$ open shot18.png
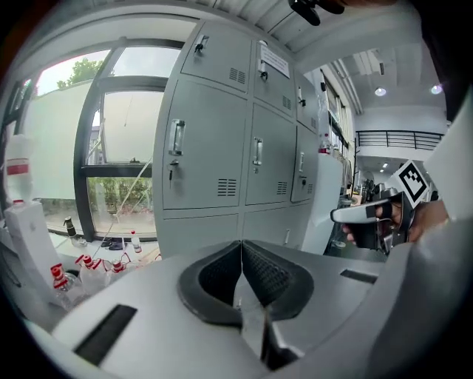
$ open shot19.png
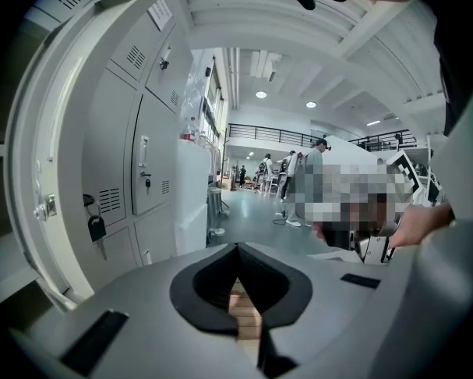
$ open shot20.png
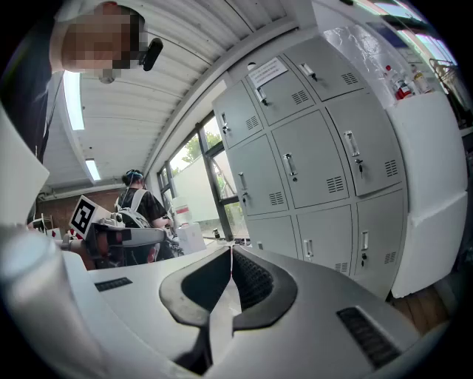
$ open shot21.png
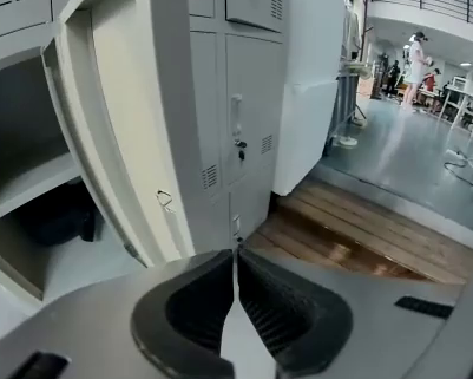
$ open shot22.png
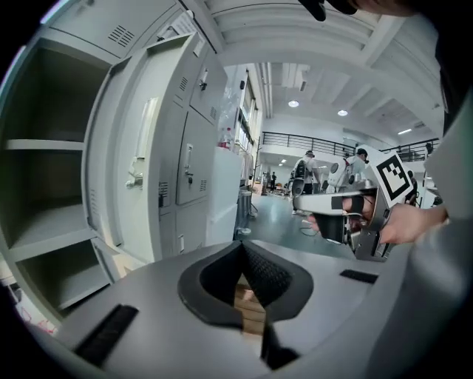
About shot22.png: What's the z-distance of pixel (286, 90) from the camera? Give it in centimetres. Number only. 380.1
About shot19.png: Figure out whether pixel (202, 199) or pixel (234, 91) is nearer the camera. pixel (202, 199)
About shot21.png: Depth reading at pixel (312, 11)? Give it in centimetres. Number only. 41.4
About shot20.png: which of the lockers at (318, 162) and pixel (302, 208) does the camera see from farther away pixel (302, 208)
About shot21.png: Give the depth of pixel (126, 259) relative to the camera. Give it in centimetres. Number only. 34.9
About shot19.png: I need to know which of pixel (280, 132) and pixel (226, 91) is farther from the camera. pixel (280, 132)
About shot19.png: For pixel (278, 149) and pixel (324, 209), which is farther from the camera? pixel (278, 149)
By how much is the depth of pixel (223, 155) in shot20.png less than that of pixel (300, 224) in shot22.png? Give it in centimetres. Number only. 32.0
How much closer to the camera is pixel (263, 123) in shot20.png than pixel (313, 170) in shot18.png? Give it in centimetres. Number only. 10.6
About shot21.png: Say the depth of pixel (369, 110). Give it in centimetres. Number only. 213.6
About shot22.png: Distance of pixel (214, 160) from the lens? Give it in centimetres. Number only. 73.3
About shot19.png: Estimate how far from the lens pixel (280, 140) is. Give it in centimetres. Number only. 532.2
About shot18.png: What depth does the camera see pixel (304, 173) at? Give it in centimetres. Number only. 60.5
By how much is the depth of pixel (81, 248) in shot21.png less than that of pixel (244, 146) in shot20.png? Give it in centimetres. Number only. 29.4
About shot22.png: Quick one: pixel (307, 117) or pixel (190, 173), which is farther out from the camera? pixel (307, 117)
